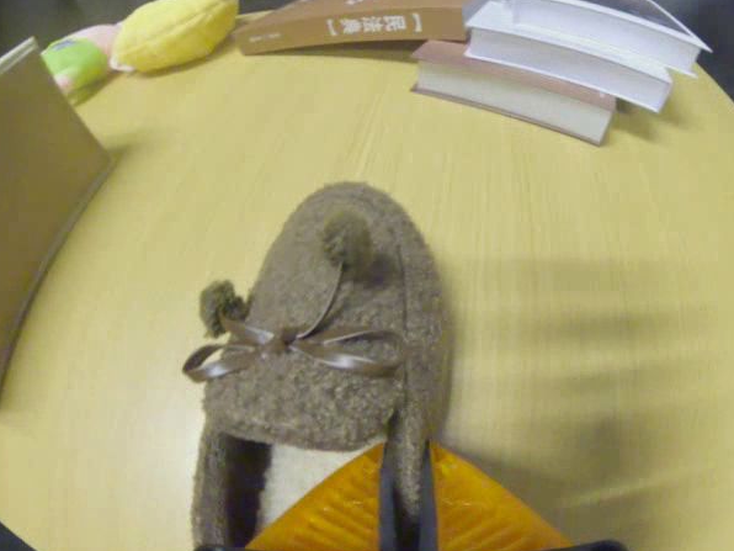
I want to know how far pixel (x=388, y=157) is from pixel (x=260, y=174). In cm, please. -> 9.1 cm
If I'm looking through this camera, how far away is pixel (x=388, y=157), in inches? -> 10.5 in
